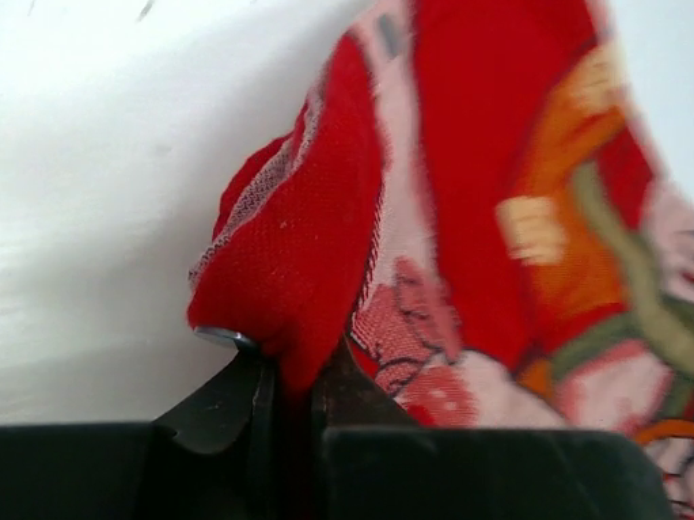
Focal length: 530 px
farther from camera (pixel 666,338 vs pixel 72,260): Pixel 666,338.
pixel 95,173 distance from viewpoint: 17.0 centimeters.
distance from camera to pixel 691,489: 27.4 centimeters.
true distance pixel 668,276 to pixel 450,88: 15.0 centimeters.
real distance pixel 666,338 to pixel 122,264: 24.9 centimeters.
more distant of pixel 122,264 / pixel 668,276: Pixel 668,276.
